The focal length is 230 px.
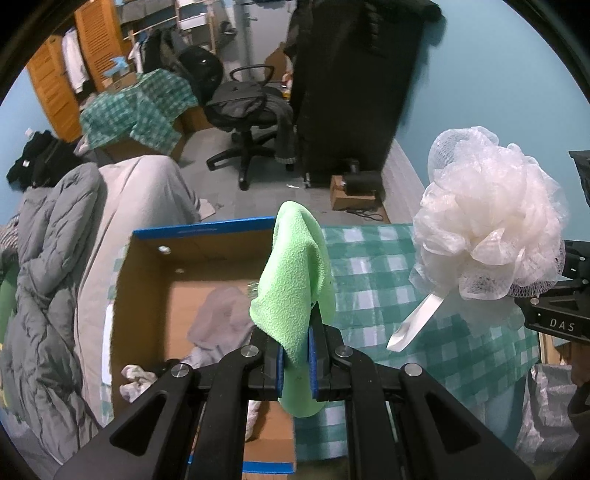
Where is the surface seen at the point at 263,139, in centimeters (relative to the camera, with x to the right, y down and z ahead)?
(-20.9, -76.2, 143.1)

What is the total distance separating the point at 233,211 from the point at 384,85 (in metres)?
1.04

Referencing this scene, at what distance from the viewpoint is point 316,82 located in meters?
0.74

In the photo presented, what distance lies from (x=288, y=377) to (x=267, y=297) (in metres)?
0.04

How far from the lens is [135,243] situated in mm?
279

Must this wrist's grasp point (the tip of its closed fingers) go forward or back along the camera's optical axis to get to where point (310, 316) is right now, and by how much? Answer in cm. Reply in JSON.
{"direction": "back", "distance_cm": 3.0}

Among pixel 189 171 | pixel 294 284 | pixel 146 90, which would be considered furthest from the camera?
pixel 189 171

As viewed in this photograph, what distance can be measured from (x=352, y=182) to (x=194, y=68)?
3.515ft

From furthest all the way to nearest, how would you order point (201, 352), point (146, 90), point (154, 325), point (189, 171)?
1. point (189, 171)
2. point (146, 90)
3. point (154, 325)
4. point (201, 352)

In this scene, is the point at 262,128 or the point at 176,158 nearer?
the point at 262,128

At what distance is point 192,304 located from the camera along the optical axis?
336 millimetres

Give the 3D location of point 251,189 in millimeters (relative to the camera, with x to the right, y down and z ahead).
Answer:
(-263, -368, 1361)

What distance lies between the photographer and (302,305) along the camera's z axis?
95 millimetres

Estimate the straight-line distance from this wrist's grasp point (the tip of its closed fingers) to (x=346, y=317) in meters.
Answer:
0.22

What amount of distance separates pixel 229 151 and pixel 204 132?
1.940ft

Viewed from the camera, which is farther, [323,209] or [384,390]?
[323,209]

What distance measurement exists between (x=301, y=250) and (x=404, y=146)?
1.10 m

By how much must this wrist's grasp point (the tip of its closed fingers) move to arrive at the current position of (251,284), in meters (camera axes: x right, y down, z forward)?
(-0.064, 0.019, 0.209)

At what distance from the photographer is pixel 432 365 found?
0.930 ft

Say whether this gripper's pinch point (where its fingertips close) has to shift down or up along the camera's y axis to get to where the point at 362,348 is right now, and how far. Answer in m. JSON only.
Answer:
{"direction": "down", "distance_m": 0.113}

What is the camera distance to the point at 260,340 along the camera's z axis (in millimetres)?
89

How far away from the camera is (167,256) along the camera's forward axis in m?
0.35

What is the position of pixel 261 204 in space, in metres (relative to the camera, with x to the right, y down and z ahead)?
(-0.188, -0.266, 1.309)

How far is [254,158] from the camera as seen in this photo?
4.913 ft

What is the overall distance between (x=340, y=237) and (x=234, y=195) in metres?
1.10

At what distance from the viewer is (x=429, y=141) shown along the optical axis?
728 mm

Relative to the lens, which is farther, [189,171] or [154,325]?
[189,171]
